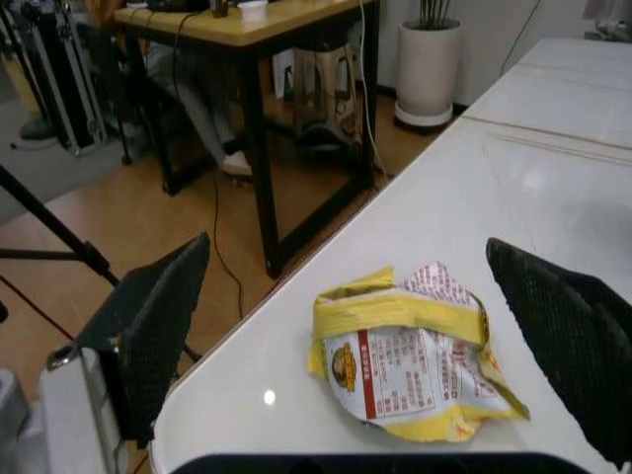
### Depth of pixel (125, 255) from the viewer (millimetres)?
Somewhere near 1527 millimetres.

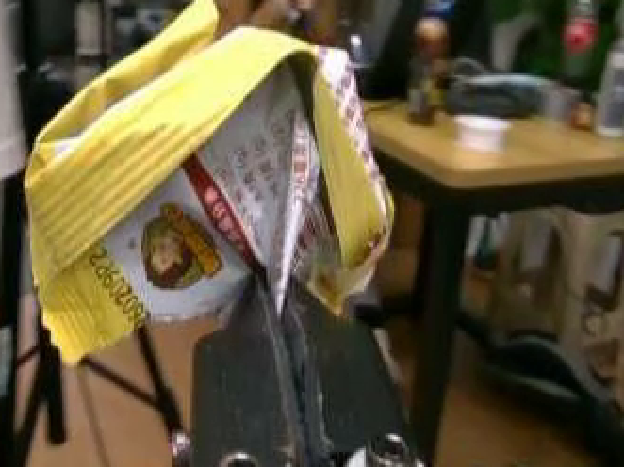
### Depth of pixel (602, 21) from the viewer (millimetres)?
Somewhere near 2298 millimetres.

